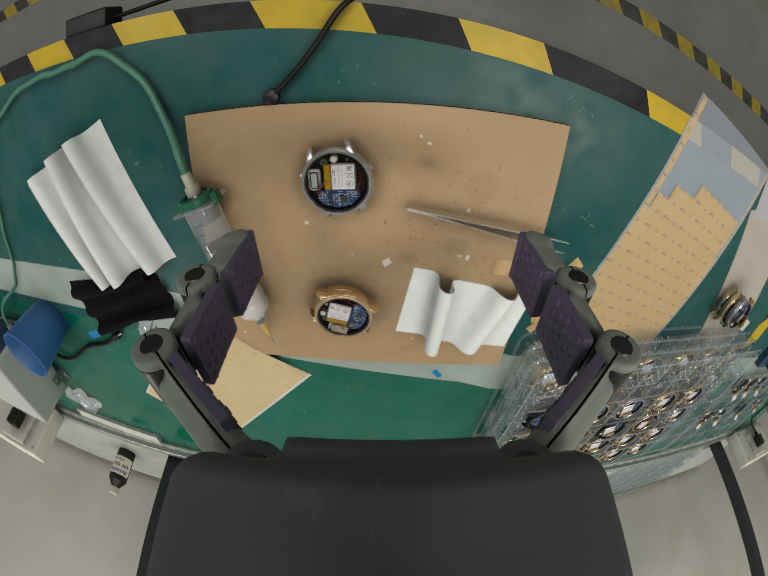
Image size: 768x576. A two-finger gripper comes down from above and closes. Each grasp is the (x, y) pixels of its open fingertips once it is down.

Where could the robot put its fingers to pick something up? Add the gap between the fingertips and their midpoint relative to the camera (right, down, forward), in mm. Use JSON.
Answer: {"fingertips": [[285, 163], [387, 194]], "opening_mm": 67, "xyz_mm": [-29, -68, 207]}

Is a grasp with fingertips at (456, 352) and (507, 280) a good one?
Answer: Yes

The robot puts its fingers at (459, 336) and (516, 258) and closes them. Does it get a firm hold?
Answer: No

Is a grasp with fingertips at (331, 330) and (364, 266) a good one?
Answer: Yes

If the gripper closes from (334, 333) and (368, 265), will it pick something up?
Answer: Yes

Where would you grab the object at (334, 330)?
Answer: [[299, 294], [391, 307]]

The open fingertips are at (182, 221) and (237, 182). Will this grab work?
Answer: Yes

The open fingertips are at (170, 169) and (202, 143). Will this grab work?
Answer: Yes

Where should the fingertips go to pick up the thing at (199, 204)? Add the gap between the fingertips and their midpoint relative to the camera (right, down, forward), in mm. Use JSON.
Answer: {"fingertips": [[174, 181], [205, 150]], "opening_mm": 35, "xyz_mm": [-127, -79, 193]}

